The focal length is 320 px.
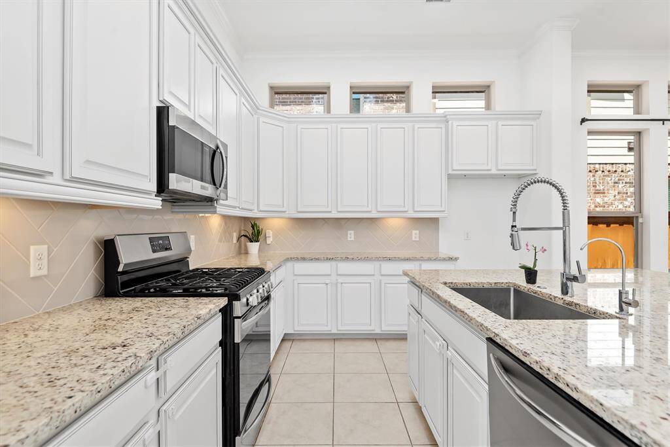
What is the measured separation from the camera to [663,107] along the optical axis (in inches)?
154

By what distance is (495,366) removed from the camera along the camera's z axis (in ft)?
3.45

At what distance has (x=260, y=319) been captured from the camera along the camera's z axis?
6.69 ft

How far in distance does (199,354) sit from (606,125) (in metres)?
4.91

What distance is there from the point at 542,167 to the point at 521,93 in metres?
1.03

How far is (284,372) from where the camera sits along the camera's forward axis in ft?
9.07

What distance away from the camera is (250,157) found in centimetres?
321

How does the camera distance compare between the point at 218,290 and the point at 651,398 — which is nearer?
the point at 651,398

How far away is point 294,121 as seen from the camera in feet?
12.3

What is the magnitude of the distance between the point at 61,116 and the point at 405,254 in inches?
134

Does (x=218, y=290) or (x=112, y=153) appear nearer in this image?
(x=112, y=153)

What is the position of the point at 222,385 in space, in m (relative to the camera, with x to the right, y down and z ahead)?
(-0.54, 0.78, 1.55)

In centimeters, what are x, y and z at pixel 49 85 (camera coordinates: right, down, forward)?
(-84, -41, 95)

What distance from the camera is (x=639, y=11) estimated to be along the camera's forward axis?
3.26m

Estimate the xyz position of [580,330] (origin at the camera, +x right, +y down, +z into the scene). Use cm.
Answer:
(78, 34, 103)

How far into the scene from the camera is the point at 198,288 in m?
1.66

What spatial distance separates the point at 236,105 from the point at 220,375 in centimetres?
215

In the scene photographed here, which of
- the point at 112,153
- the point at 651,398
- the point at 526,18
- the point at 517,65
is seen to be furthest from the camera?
the point at 517,65

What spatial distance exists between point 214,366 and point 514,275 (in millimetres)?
1828

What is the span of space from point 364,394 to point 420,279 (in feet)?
3.45

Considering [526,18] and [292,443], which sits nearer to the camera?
[292,443]

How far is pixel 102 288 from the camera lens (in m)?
1.59

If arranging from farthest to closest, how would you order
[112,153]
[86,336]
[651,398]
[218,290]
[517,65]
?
[517,65]
[218,290]
[112,153]
[86,336]
[651,398]
